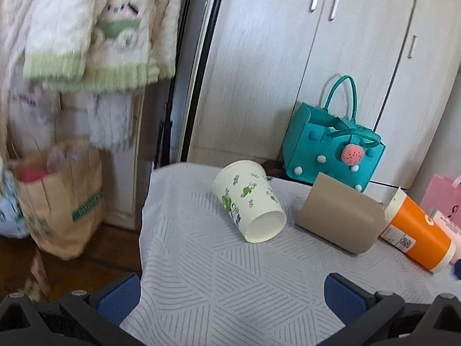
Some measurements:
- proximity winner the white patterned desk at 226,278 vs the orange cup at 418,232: The white patterned desk
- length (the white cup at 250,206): 10.0 centimetres
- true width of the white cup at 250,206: 5.6 centimetres
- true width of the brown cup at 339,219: 7.5 centimetres
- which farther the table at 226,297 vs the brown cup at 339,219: The brown cup
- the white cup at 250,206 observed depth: 30.6 centimetres
